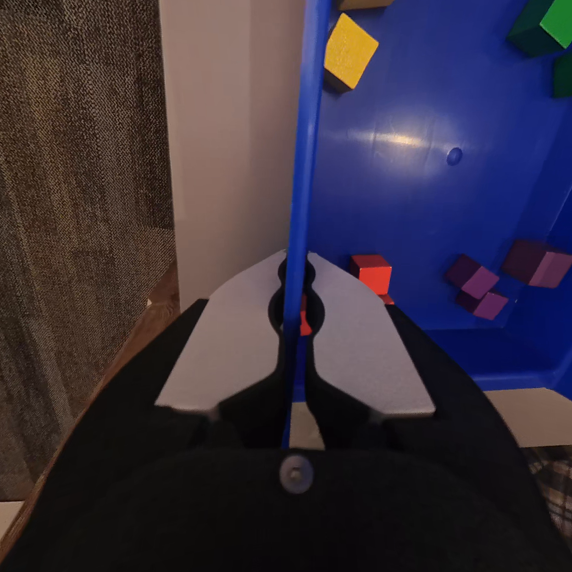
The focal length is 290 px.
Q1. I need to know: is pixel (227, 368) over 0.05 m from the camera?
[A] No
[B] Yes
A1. B

